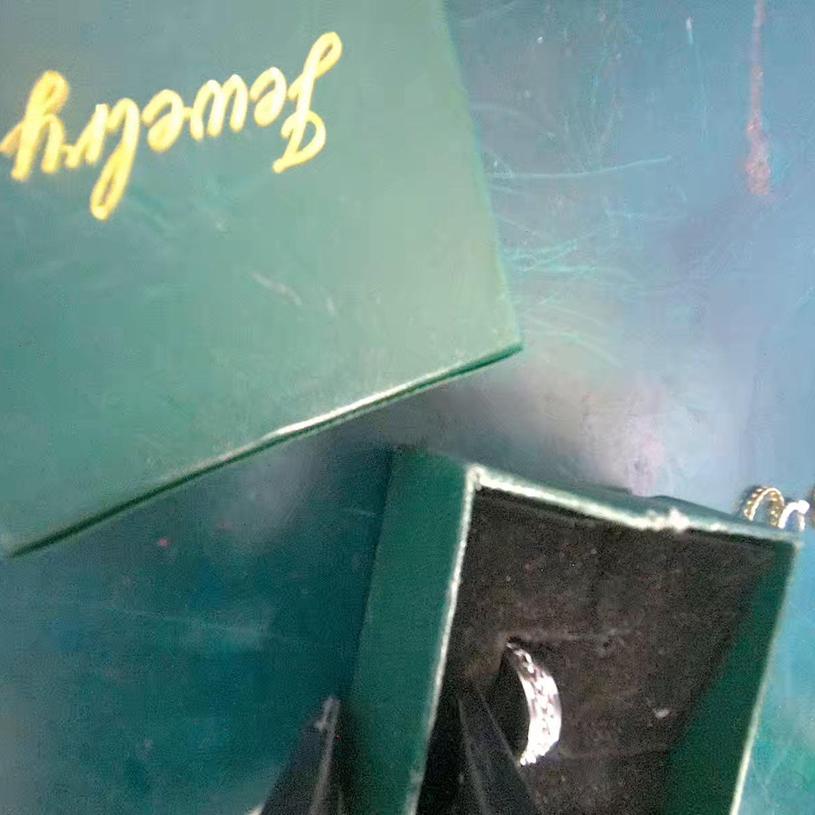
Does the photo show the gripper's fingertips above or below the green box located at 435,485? Below.
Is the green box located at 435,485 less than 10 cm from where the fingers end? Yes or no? Yes.
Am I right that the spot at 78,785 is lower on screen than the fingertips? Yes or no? Yes.
